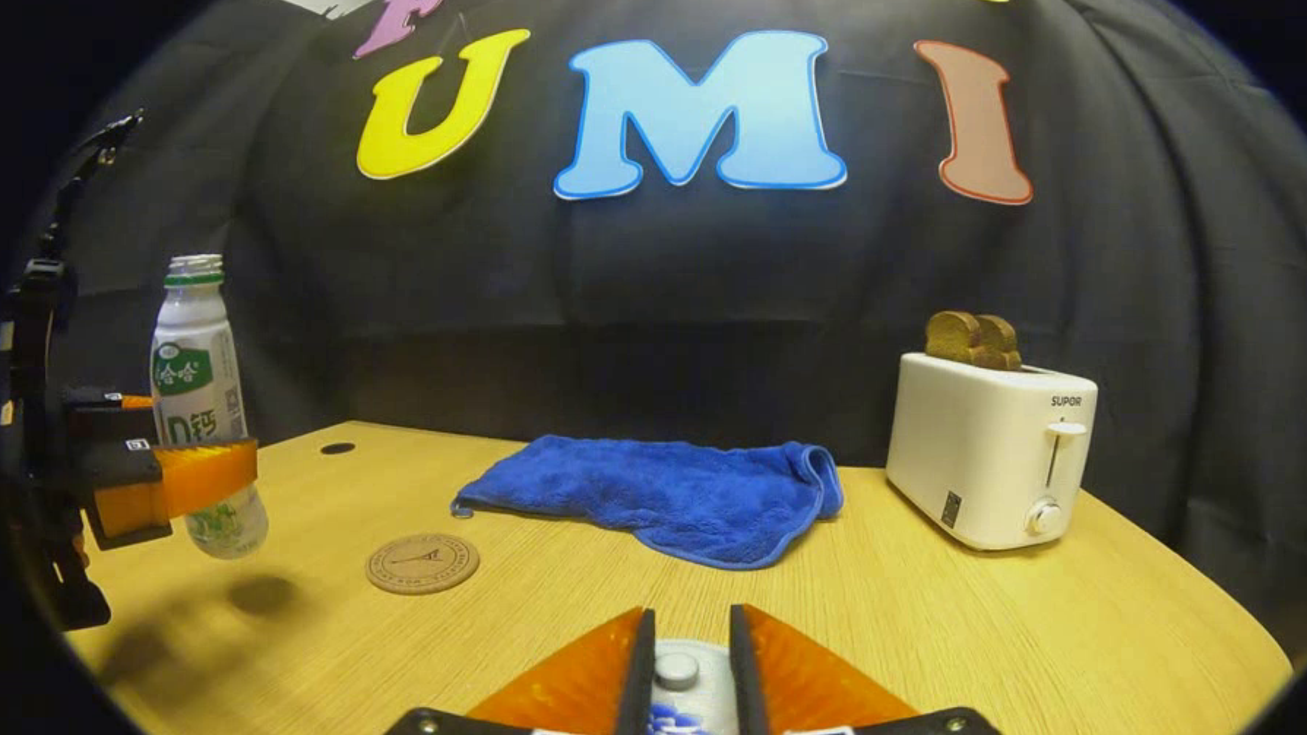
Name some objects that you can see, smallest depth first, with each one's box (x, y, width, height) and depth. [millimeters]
- white toaster: [886, 352, 212, 197]; 301 mm
- round cork coaster: [367, 533, 113, 62]; 302 mm
- blue towel: [450, 435, 394, 135]; 403 mm
- blue letter M: [554, 31, 292, 169]; 457 mm
- yellow letter U: [357, 29, 174, 151]; 522 mm

